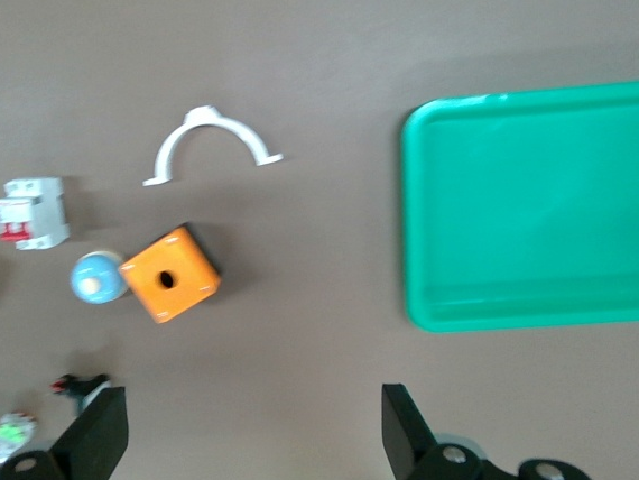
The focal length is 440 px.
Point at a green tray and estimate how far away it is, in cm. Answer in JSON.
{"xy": [520, 188], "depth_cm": 48.8}
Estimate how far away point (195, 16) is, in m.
0.46
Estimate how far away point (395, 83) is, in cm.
46.6
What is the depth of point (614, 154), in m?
0.47
